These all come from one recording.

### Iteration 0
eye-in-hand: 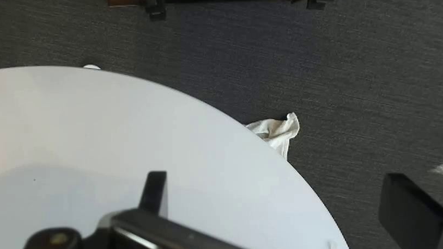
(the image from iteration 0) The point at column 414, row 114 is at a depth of 1.37 meters.

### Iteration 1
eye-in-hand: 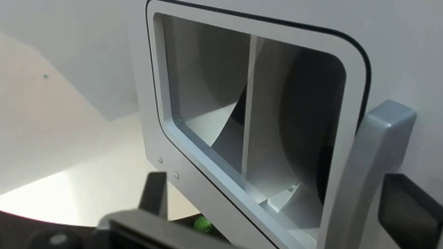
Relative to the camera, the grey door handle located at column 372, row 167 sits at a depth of 0.17 meters.
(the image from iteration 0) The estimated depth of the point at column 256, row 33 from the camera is 1.27 meters.

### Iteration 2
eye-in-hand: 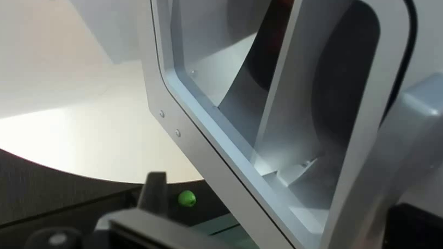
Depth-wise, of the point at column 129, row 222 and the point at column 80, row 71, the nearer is the point at column 129, row 222.
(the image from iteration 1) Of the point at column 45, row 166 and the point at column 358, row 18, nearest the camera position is the point at column 358, row 18.

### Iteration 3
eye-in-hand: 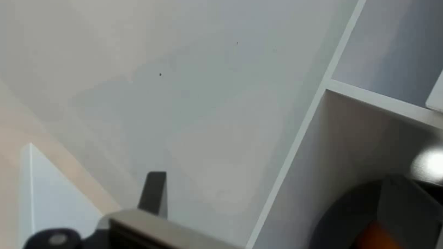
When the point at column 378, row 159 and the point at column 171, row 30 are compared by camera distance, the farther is the point at column 378, row 159.

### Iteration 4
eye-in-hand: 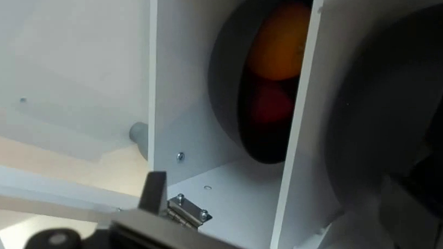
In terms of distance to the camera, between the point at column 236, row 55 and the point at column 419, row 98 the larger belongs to the point at column 236, row 55.
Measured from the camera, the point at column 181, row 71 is 0.35 meters away.
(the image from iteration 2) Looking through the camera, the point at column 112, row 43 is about 0.41 meters away.
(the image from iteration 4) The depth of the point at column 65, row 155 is 0.38 meters.
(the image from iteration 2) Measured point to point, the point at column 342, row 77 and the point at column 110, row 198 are 1.55 meters apart.
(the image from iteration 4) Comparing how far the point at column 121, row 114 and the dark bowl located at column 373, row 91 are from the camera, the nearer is the dark bowl located at column 373, row 91.
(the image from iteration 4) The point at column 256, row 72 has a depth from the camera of 0.37 meters.
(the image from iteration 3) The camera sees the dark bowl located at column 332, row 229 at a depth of 0.35 meters.
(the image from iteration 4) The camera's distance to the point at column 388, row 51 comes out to 0.24 meters.
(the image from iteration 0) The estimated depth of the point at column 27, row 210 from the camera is 0.58 meters.
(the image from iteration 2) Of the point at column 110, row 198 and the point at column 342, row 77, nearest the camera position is the point at column 342, row 77.
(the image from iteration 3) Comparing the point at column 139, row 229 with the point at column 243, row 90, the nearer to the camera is the point at column 139, row 229.
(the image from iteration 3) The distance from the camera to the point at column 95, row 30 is 0.32 meters.
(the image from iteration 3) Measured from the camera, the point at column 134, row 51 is 0.33 meters away.
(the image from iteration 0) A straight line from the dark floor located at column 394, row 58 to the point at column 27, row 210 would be 1.18 meters long.
